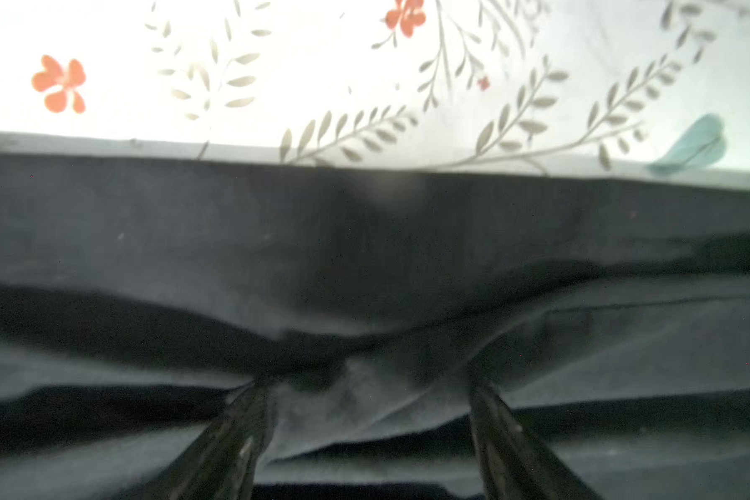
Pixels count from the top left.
Question: Give me the side offset to the black cloth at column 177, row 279, measured from the fingertips. Tell me briefly.
Answer: Maybe 6.5 cm to the left.

Question: How far does the arm still need to advance before the fingertips are even with the black cloth? Tell me briefly.
Answer: Around 1.9 cm forward.

